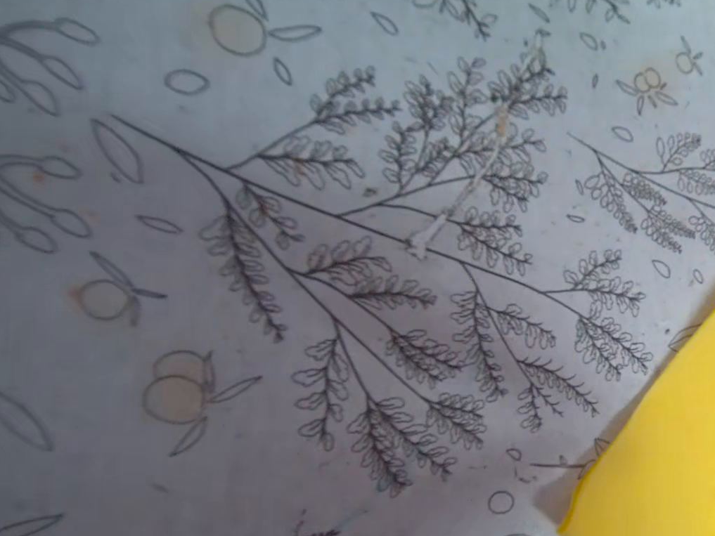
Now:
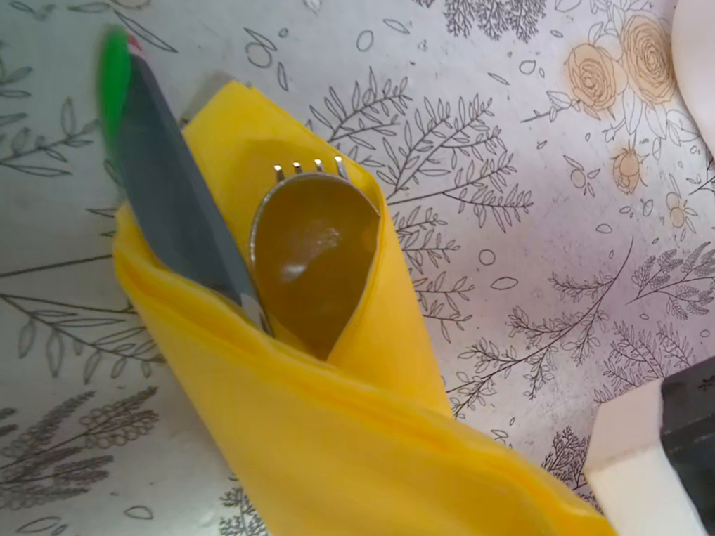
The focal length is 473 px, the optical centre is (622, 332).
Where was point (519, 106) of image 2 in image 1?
out of view
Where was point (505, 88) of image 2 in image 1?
out of view
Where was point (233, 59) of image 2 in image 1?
out of view
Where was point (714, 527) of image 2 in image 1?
moved
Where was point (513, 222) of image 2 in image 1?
out of view
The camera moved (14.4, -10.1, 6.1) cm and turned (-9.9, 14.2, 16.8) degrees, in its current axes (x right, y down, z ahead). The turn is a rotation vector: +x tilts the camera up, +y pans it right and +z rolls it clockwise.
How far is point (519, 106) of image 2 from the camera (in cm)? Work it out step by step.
Match in image 1: out of view, so can't triangulate
Estimated depth ≈ 18.6 cm
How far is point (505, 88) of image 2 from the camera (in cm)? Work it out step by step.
Match in image 1: out of view, so can't triangulate
Estimated depth ≈ 18.2 cm
